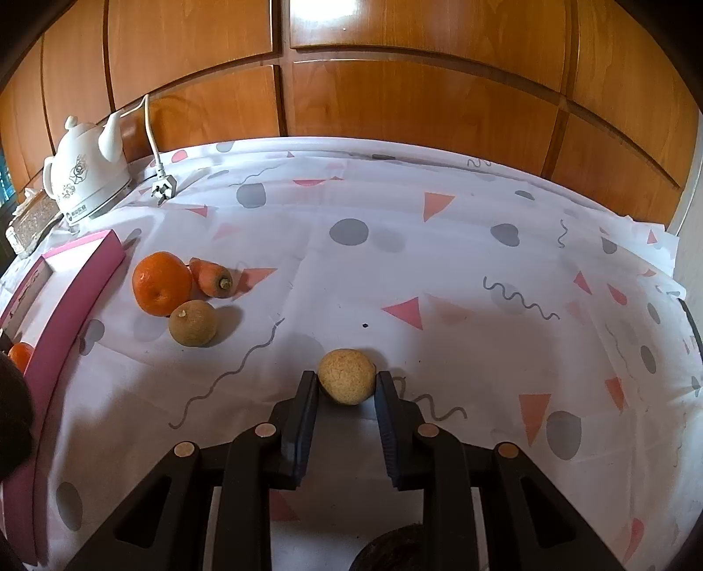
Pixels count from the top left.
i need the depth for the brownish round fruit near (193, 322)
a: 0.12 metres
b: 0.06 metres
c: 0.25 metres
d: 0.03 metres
a
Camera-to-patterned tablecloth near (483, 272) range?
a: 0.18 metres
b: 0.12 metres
a
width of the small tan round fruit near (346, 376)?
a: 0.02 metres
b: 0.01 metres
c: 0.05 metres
a
